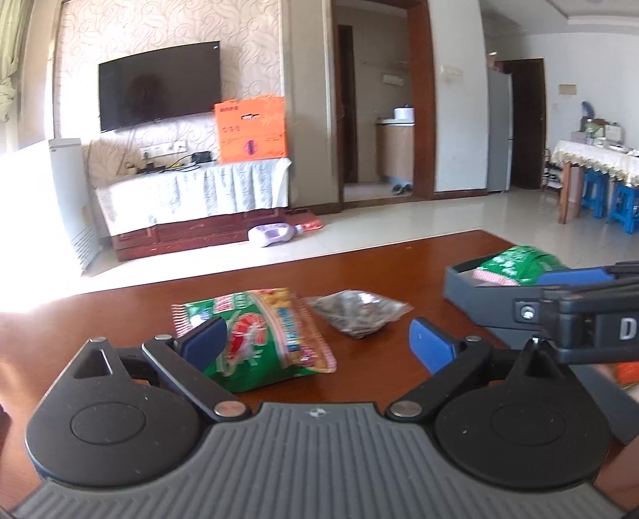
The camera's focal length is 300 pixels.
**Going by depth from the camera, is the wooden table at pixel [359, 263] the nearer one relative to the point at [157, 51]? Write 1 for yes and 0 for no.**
1

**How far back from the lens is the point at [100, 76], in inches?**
56.0 in

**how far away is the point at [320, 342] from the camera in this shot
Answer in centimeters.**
23.3 cm

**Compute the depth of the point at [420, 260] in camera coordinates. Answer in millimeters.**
452 mm

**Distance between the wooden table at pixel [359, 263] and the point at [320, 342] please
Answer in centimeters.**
23.5 cm

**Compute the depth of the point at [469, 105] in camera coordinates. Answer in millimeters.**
2537 mm

